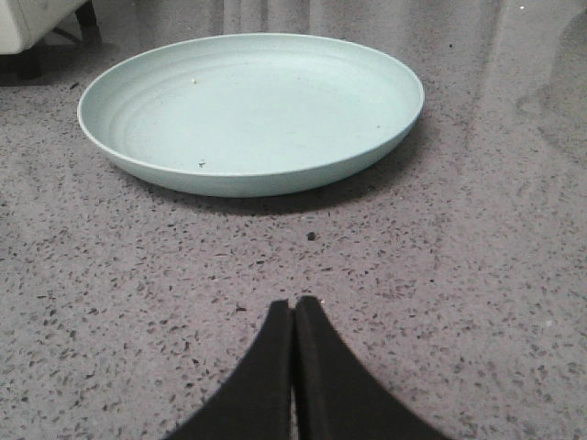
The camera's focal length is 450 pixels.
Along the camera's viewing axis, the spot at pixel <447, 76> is fourteen inches out.
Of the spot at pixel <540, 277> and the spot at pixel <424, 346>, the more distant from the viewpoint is the spot at pixel <540, 277>.
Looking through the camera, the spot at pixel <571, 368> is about six inches away.
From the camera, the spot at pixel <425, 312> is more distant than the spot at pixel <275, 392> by four inches.
